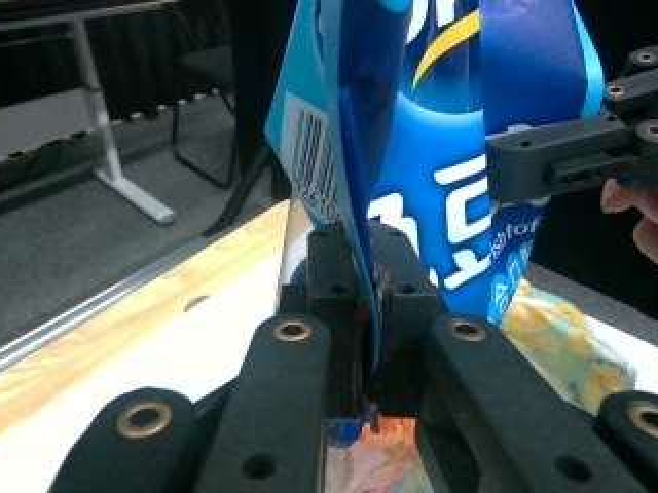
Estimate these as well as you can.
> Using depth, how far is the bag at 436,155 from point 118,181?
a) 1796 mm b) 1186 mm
a
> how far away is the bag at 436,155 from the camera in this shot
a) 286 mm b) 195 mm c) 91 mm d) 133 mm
d
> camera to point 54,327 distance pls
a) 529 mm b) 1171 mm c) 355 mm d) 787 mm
b
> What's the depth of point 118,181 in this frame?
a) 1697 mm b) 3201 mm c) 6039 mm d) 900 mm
a
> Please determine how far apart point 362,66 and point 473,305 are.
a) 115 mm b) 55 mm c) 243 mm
a
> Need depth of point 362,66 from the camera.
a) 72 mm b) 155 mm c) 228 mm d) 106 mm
a
